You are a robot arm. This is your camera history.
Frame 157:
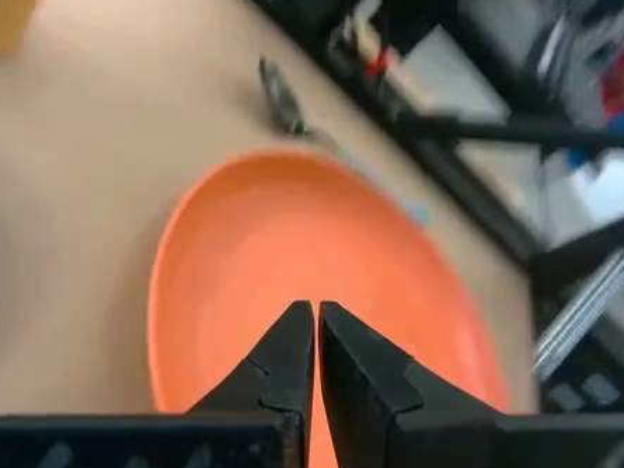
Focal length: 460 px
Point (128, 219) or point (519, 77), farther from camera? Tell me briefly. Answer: Point (519, 77).
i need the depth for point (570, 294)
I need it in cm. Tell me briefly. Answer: Approximately 46.6 cm.
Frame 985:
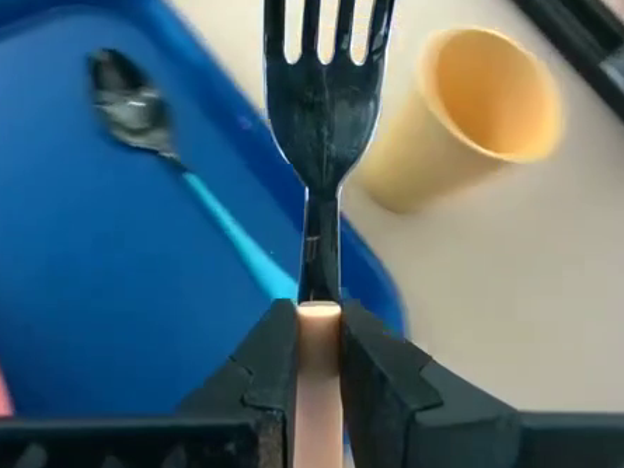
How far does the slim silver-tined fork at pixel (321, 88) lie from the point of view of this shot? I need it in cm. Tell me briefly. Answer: Somewhere near 10.3 cm.
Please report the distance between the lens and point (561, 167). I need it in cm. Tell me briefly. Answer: Estimated at 40.3 cm.
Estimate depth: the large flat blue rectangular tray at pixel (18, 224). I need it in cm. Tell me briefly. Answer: Close to 25.0 cm.
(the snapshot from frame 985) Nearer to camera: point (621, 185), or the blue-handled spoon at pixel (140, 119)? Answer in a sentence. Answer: It looks like the blue-handled spoon at pixel (140, 119) is nearer.
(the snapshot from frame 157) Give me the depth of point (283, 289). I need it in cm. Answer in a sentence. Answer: That's 27.2 cm.
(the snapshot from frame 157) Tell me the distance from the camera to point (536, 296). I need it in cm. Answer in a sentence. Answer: It's roughly 49.3 cm from the lens.
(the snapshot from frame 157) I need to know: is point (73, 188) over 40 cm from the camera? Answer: no
